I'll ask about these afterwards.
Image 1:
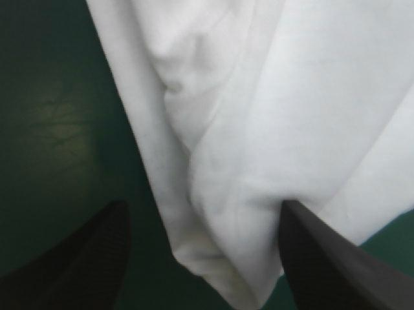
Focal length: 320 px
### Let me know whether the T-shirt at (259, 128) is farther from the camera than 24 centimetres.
no

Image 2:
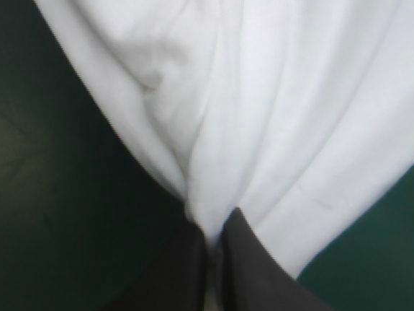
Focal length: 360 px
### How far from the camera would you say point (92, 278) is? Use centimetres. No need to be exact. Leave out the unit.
17

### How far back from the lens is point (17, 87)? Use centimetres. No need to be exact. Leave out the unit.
14

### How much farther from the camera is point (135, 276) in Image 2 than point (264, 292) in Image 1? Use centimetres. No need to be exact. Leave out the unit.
4

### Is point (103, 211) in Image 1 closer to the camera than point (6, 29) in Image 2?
yes

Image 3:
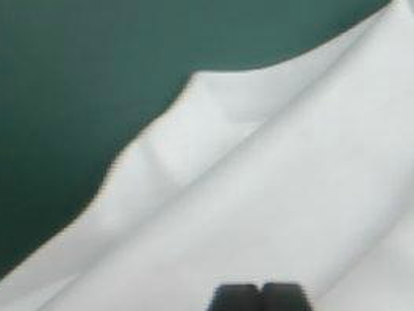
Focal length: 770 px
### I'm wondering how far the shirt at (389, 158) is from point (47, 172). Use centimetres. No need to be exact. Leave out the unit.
10

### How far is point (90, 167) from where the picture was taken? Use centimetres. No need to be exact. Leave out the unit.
22

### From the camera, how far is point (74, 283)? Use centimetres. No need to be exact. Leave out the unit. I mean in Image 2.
17

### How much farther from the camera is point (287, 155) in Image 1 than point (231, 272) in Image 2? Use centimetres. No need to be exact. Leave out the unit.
3

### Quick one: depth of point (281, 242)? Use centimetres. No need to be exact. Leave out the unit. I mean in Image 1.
12

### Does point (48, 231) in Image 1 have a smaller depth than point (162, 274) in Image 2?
no

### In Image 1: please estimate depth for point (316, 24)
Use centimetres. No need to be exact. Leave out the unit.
11

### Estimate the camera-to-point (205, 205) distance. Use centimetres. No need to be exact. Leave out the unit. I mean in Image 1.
11

